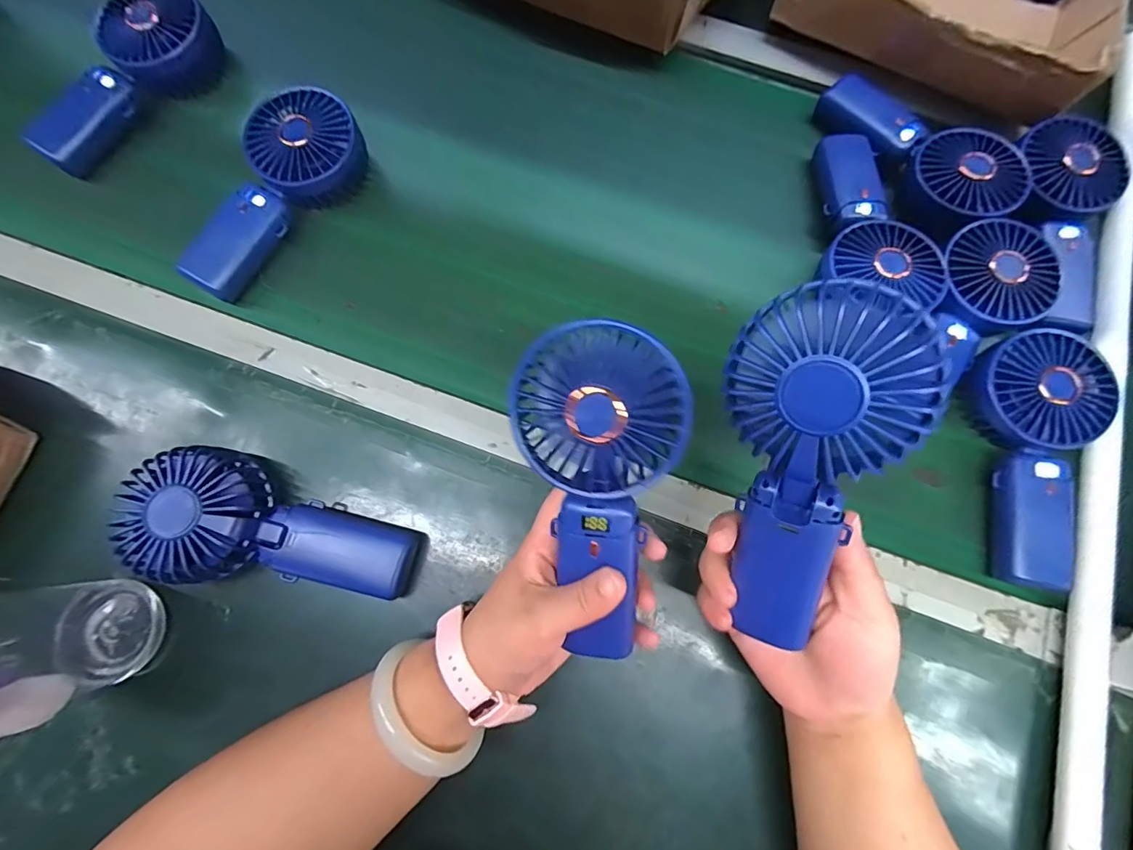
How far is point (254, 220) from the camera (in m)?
0.377
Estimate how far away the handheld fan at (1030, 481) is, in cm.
34.9
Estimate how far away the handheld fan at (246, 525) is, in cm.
31.0
